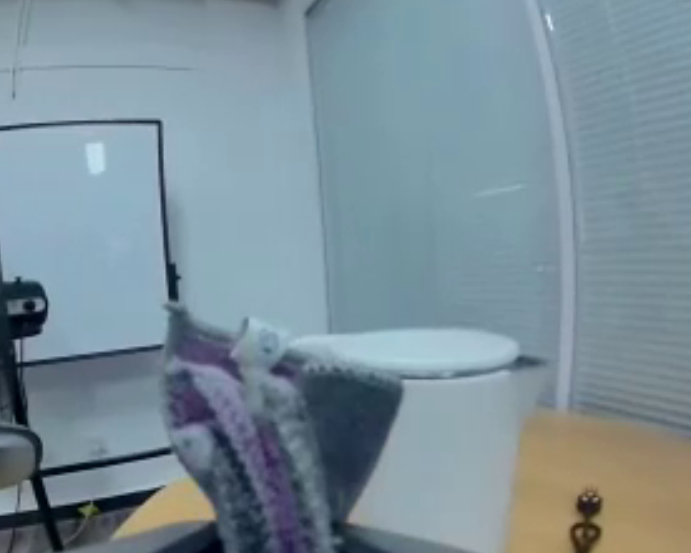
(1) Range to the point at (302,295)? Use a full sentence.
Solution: From the viewpoint of this photo, the point at (302,295) is 1.795 m away.
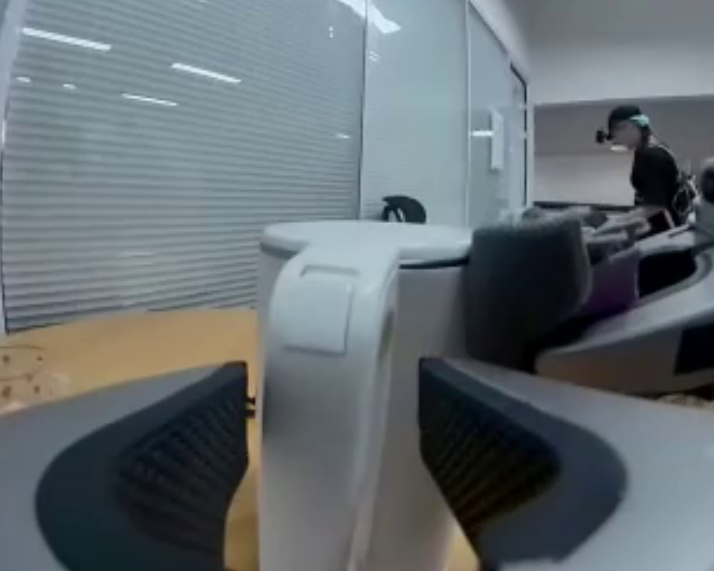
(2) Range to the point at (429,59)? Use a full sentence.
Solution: From the viewpoint of this photo, the point at (429,59) is 1.531 m away.
